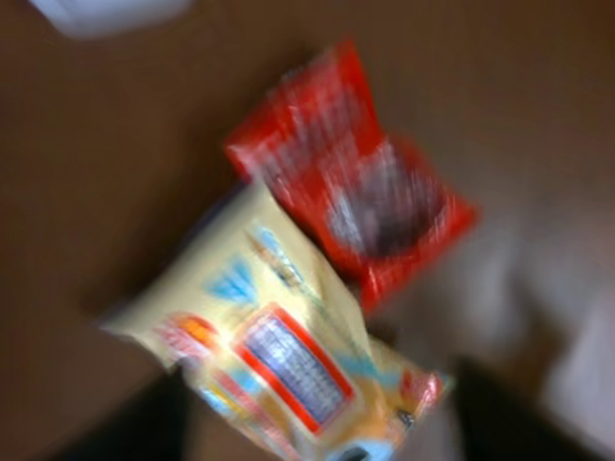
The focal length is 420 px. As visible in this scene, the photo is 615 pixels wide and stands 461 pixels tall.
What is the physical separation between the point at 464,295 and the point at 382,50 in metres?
0.206

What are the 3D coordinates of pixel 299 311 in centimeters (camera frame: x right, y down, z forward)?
(-0.6, 5.6, 28.7)

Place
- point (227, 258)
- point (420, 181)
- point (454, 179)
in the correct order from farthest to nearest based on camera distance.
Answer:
1. point (454, 179)
2. point (420, 181)
3. point (227, 258)

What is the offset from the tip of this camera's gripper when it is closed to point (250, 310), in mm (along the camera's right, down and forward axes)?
(-41, 19, 182)

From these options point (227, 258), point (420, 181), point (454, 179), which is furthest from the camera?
point (454, 179)

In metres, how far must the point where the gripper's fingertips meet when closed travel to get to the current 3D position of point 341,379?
0.197

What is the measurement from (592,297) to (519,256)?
3.38 inches

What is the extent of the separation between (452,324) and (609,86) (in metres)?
0.255

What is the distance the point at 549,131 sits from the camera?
34.6 cm

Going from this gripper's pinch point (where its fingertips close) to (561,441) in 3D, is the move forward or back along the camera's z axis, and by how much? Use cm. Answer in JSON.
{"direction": "back", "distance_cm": 3.8}

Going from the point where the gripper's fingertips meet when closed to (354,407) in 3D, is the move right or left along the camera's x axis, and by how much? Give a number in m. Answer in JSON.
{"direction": "right", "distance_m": 0.028}

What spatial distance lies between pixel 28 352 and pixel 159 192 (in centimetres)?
13.6

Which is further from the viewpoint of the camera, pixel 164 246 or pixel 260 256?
pixel 164 246

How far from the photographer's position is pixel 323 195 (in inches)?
11.00

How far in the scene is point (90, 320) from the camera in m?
0.288

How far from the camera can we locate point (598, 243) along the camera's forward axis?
35.8cm

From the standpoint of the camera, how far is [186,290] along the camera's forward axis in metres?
0.265

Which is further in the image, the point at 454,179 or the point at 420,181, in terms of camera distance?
the point at 454,179

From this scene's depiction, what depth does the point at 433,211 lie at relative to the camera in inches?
11.71

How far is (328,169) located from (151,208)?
0.411 ft

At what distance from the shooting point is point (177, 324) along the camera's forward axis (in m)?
0.268

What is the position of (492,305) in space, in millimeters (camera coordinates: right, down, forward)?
(155, 63, 341)

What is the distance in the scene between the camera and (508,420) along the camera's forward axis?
0.063 m

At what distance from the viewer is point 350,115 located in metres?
0.282

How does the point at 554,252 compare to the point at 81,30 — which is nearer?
the point at 81,30

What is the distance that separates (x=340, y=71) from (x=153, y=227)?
0.167 metres

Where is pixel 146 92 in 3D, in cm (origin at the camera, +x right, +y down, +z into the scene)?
(-11.0, -9.5, 29.0)
